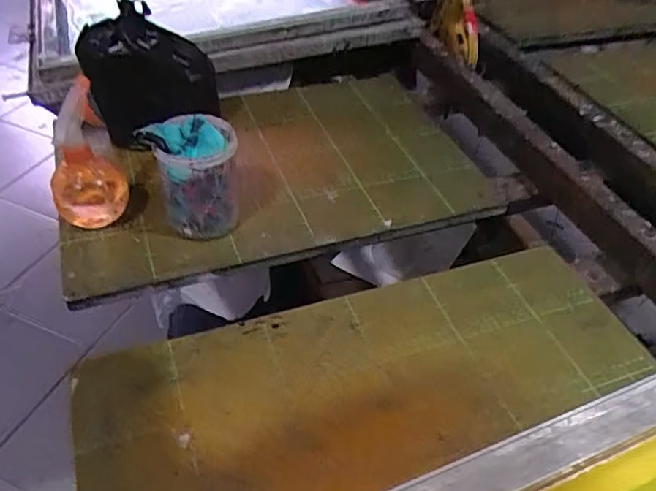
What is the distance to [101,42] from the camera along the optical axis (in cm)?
75.6

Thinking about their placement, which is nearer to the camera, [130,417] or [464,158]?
[130,417]

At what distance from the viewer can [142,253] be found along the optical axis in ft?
2.26

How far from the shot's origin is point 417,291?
658 millimetres

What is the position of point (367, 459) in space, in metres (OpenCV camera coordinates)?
(0.037, 0.199, 0.521)

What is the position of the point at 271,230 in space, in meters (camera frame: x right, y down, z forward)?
(-0.073, -0.019, 0.730)

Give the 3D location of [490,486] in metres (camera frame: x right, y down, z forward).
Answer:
(0.127, 0.189, 0.438)

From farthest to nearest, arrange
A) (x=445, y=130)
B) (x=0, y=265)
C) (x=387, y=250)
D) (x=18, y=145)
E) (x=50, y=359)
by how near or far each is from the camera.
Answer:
1. (x=18, y=145)
2. (x=0, y=265)
3. (x=50, y=359)
4. (x=387, y=250)
5. (x=445, y=130)

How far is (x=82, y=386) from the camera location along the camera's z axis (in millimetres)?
544

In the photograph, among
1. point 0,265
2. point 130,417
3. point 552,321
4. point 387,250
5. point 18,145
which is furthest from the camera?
point 18,145

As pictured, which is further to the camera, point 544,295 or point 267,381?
point 544,295

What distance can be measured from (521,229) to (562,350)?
28.6 cm

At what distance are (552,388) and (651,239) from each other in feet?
0.83

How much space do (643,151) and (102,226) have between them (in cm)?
74.5

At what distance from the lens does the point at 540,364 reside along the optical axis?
0.60m

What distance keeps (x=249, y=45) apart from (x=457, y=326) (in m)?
0.63

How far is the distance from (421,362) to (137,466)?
0.29m

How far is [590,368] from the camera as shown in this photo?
0.60 m

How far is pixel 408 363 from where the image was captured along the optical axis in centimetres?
59.6

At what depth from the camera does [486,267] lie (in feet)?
2.26

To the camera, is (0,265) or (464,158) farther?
(0,265)

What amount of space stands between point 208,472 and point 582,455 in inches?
12.54

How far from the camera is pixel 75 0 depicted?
3.739ft
